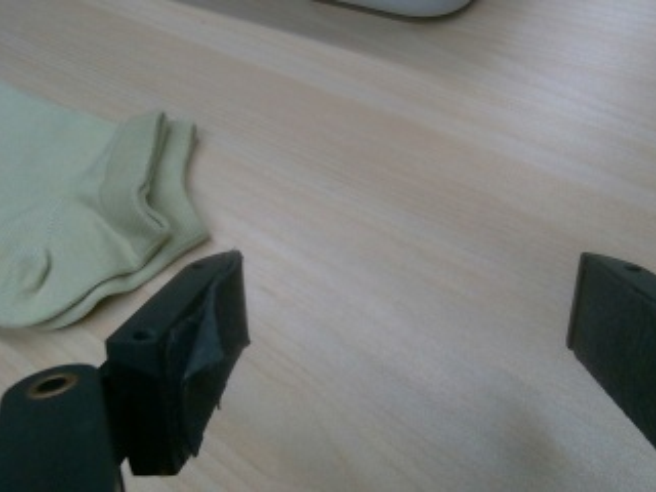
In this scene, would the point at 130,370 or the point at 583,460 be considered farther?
the point at 583,460

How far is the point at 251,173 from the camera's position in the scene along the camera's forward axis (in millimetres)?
189

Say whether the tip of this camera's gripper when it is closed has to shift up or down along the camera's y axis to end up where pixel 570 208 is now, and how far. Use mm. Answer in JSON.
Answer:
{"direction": "up", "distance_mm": 20}

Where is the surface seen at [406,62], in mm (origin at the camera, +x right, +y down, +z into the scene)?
(38, -88, 210)

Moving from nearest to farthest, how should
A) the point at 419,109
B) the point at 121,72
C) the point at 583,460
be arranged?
the point at 583,460 < the point at 419,109 < the point at 121,72

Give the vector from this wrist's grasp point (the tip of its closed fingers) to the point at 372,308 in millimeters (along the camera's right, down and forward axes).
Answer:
(-4, 14, 34)

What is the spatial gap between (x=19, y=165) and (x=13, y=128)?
3.0 cm

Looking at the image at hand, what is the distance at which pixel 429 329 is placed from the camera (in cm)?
13.8

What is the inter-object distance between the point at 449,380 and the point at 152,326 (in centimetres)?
9.0

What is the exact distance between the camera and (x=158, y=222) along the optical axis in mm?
176

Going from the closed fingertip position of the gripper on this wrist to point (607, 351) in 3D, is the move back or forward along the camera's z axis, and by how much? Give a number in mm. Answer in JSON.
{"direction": "back", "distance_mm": 31}

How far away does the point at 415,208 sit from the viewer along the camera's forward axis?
164mm

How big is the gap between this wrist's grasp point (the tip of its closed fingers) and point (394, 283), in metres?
0.04

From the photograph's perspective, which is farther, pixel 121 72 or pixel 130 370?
pixel 121 72

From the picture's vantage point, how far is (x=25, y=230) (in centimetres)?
19.4

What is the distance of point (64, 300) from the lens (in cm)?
17.1

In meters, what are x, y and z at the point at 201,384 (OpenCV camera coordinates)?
(-0.021, 0.023, 0.076)

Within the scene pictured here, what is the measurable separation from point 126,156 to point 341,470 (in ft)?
0.48

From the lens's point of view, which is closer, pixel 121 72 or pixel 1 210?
pixel 1 210

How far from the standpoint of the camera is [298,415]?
13.1 centimetres

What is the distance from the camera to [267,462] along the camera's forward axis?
0.13m

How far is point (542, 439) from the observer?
11.5 centimetres

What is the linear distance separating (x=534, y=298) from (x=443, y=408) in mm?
46

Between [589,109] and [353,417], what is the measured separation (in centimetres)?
15.3

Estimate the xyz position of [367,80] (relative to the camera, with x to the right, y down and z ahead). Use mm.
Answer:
(19, -77, 207)

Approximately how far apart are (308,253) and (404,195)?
0.04 m

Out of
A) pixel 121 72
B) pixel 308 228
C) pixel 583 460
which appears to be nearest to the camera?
pixel 583 460
